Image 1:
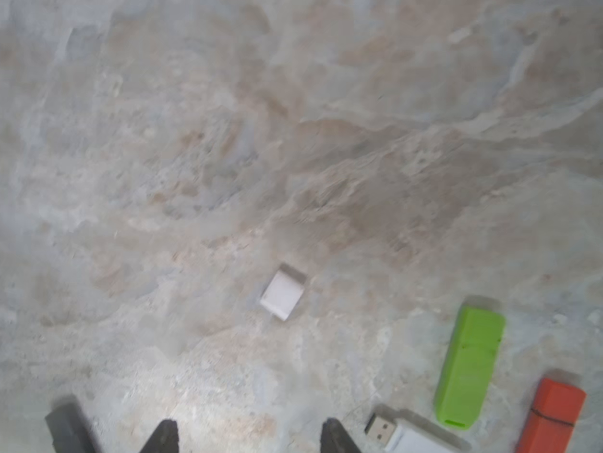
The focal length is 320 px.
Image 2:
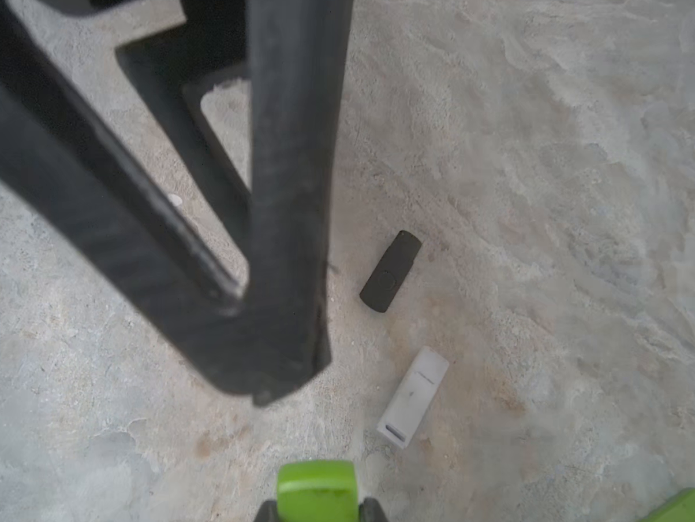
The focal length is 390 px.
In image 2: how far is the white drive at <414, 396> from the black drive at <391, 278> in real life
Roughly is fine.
approx. 7 cm
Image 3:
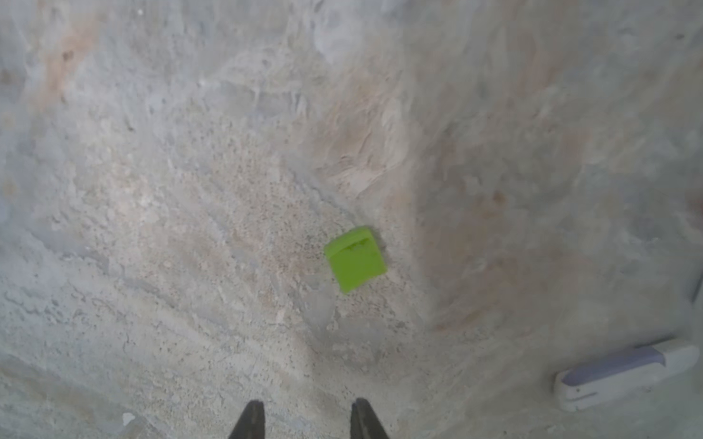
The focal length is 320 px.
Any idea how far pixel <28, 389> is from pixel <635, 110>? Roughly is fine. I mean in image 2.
approx. 48 cm
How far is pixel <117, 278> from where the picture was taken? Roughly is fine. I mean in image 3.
approx. 10 cm
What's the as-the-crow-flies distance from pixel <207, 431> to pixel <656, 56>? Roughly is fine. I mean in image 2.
approx. 48 cm
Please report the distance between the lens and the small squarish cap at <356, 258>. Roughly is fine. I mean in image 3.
approx. 12 cm
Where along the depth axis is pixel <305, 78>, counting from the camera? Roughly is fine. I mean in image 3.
approx. 10 cm
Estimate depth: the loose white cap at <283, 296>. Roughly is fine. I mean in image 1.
approx. 17 cm
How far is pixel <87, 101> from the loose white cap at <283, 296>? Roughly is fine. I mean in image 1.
approx. 14 cm
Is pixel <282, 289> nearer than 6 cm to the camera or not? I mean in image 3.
no
